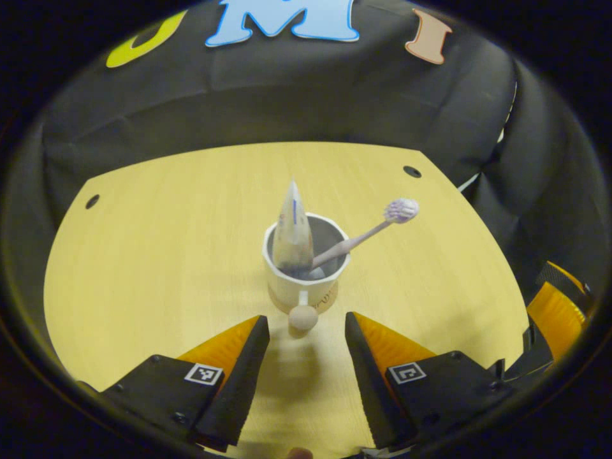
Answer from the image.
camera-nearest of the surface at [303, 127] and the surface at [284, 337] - The surface at [284, 337]
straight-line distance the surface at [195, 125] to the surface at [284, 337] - 562 mm
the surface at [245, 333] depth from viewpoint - 109 mm
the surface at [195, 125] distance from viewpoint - 408 mm
